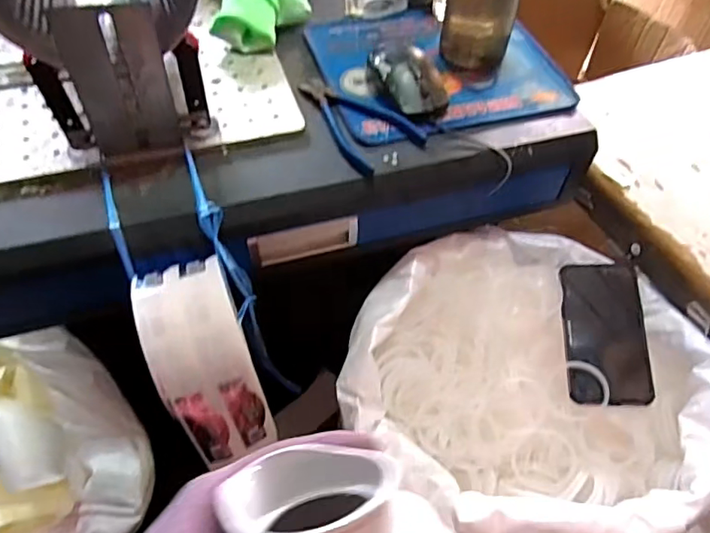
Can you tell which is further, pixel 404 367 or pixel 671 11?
pixel 671 11

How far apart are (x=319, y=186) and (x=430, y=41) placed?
26.5 cm

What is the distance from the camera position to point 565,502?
457mm

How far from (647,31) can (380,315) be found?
1081 millimetres

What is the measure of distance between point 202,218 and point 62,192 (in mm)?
127

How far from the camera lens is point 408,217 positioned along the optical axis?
22.12 inches

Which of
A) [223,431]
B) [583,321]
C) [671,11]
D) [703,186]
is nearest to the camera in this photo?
[223,431]

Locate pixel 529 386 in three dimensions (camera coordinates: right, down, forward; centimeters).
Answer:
(19.1, 13.2, 56.4)

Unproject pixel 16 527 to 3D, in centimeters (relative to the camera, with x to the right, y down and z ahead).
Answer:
(-38.7, 30.0, 60.3)

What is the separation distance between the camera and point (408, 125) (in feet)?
1.800

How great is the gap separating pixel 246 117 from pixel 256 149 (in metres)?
0.036

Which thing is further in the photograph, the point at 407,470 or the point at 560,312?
the point at 560,312

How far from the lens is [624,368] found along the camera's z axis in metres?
0.534

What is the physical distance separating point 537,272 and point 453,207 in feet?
0.427

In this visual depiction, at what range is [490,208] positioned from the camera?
1.952 feet

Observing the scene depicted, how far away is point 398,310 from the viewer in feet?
1.828

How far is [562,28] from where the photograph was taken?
4.490 feet

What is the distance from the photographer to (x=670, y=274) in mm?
572

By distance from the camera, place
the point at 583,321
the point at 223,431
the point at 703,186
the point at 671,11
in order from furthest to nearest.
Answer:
the point at 671,11, the point at 703,186, the point at 583,321, the point at 223,431

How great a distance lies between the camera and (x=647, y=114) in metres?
0.705

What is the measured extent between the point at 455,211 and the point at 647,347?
0.250 metres

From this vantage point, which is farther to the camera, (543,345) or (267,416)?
(543,345)

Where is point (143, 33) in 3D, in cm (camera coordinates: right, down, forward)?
(-16.2, -17.7, 44.9)
